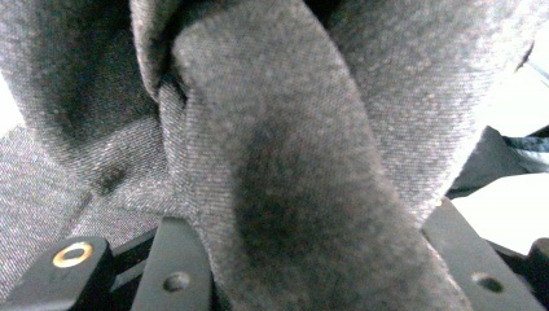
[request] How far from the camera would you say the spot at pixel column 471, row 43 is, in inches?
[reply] Around 2.3 inches
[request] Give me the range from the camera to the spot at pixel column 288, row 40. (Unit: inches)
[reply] Around 2.4 inches
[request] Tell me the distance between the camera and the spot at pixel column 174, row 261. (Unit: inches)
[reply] Around 2.7 inches
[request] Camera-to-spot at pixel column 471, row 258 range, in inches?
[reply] Around 2.5 inches
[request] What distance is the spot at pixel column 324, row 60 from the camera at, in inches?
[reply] Around 2.4 inches
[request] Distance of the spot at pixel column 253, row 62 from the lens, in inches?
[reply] Around 2.4 inches
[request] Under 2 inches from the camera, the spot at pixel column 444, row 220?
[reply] Nope
